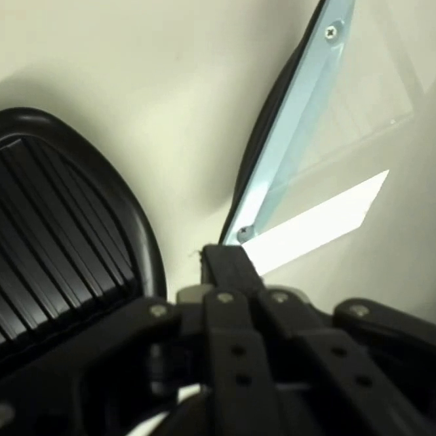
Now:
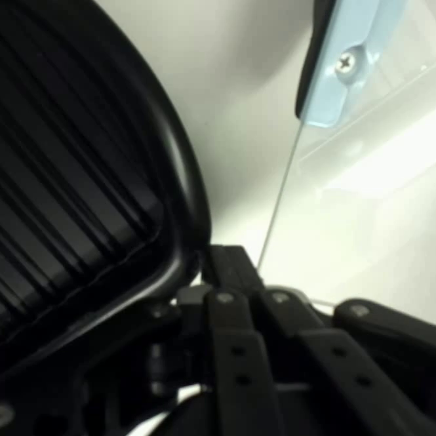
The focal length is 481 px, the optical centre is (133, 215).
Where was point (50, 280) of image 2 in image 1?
[59, 314]
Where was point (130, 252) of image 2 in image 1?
[115, 304]
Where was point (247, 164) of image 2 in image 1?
[194, 259]
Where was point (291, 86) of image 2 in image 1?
[225, 218]
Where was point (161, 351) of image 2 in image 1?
on the gripper
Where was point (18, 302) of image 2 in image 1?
[35, 326]
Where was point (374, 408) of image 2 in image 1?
on the gripper
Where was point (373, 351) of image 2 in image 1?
on the gripper
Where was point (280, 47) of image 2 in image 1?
[220, 195]
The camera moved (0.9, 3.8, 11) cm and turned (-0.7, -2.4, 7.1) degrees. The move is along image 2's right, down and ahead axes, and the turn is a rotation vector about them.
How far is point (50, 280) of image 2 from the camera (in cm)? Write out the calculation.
Match in image 1: (59, 314)
Lens distortion: small
Without the rotation = (59, 314) rotated by (0.7, 2.4, -7.1) degrees = (92, 314)
Disparity in x = 92 - 50 = 42 px
Pixels from centre = 92 - 133 = -41 px
Depth = (focal length * move right - pixels from centre * move ahead) / disparity = (481 * 0.9 - (-41) * 11) / 42 = (432.9 - (-451)) / 42 = 883.9 / 42 = 21.0 cm
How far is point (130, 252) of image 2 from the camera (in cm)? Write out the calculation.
Match in image 1: (115, 304)
Lens distortion: small
Without the rotation = (115, 304) rotated by (0.7, 2.4, -7.1) degrees = (146, 298)
Disparity in y = 298 - 252 = 46 px
Pixels from centre = 298 - 215 = 83 px
Depth = (focal length * move down - pixels from centre * move ahead) / disparity = (481 * 3.8 - 83 * 11) / 46 = (1827.8 - 913) / 46 = 914.8 / 46 = 19.9 cm
